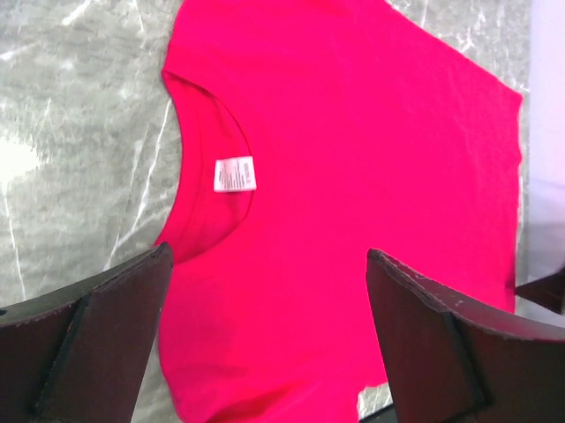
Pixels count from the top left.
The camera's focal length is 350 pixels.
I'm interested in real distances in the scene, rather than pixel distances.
Q1. distance point column 138, row 114 and point column 34, row 320
No need to be exact.
A1. Approx. 210 millimetres

Q2. Point column 418, row 102 nearer to the lens than point column 217, row 84?
A2. No

Q3. Point column 138, row 114 and point column 529, row 133: how much farther off is the second one? No need to be exact.
A3. Approx. 436 millimetres

Q4. Which of point column 346, row 323 and point column 34, row 320 is at the greater distance from the camera?
A4. Point column 346, row 323

Q5. What is the Euclidean distance between point column 217, row 84 and point column 418, row 102? No need to be exact.
A5. Approx. 293 millimetres

Q6. Length of the straight line joining point column 529, row 133 and point column 346, row 323? No need to be exact.
A6. Approx. 601 millimetres

